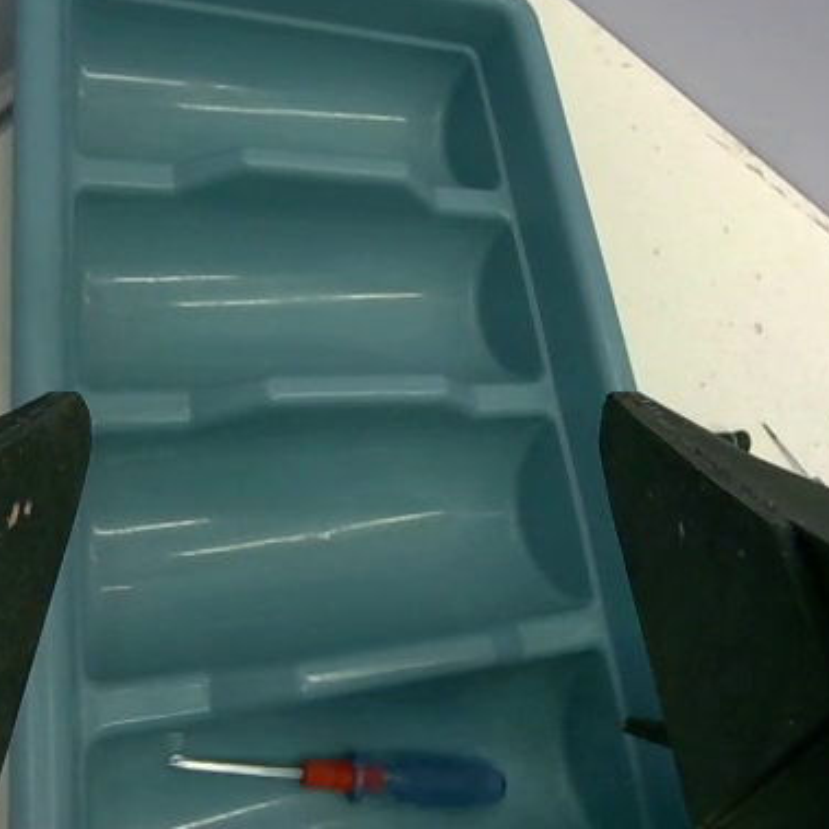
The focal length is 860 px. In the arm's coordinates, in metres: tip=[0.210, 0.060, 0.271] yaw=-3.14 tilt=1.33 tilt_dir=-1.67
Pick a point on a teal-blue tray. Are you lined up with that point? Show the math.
Teal-blue tray: at (309, 270)
Where the gripper would land if lowered vertically: (135, 590)
Gap right in the image ~ 0.074 m
Gap up in the image ~ 0.174 m
Image right, in the arm's axes = (cos(yaw), sin(yaw)) = (cos(-3.14), sin(-3.14)) = (-1.000, -0.002)
Image up, in the arm's axes = (-sin(yaw), cos(yaw)) = (0.002, -1.000)
Move = gap right * image right + gap up * image up = 0.074 * (-1.000, -0.002) + 0.174 * (0.002, -1.000) = (-0.074, -0.174) m
Goal = tip + move = (0.210, 0.060) + (-0.074, -0.174) = (0.136, -0.114) m
Distance to move = sqrt((-0.074)**2 + (-0.174)**2) = 0.189 m
Lined up (within 0.02 m)? 0.189 >= 0.02, so no
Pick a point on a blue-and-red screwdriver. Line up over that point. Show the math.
Blue-and-red screwdriver: at (425, 779)
Where the gripper would land if lowered vertically: (135, 590)
Gap right in the image ~ 0.136 m
Gap up in the image ~ -0.078 m
Image right, in the arm's axes = (cos(yaw), sin(yaw)) = (cos(-3.14), sin(-3.14)) = (-1.000, -0.002)
Image up, in the arm's axes = (-sin(yaw), cos(yaw)) = (0.002, -1.000)
Move = gap right * image right + gap up * image up = 0.136 * (-1.000, -0.002) + (-0.078) * (0.002, -1.000) = (-0.136, 0.078) m
Goal = tip + move = (0.210, 0.060) + (-0.136, 0.078) = (0.074, 0.138) m
Distance to move = sqrt((-0.136)**2 + 0.078**2) = 0.157 m
Lined up to begin with (within 0.02 m)? 0.157 >= 0.02, so no
